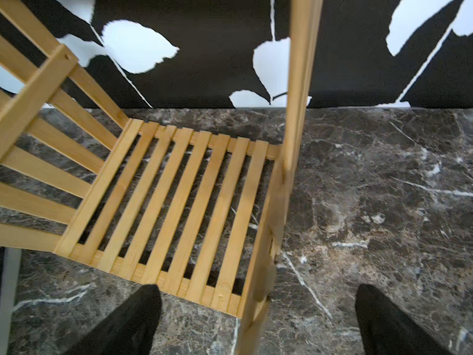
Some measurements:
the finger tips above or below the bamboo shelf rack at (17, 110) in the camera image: Below
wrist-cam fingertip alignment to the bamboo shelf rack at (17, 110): Left: 239 millimeters and up: 46 millimeters
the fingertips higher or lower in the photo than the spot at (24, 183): Lower
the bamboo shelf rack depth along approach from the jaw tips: 149 millimeters
